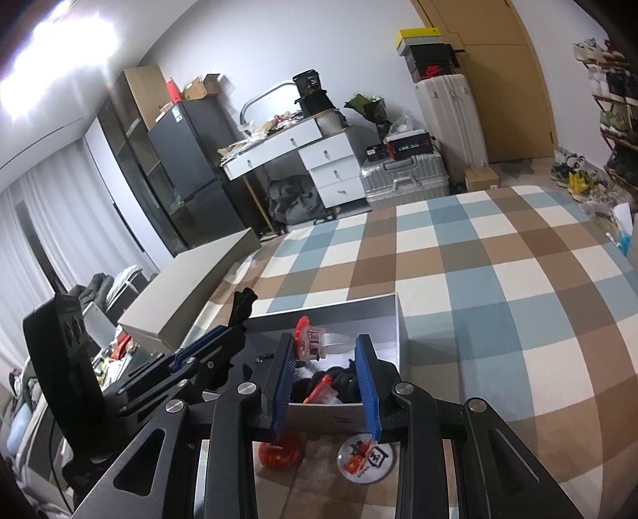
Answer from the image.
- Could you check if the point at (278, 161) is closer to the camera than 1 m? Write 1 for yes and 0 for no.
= 0
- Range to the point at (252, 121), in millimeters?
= 1470
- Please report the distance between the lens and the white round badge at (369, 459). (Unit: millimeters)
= 145
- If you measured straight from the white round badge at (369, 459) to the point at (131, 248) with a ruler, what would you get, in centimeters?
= 350.3
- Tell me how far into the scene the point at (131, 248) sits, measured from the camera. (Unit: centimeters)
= 245.4
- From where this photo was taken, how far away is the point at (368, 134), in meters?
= 1.631
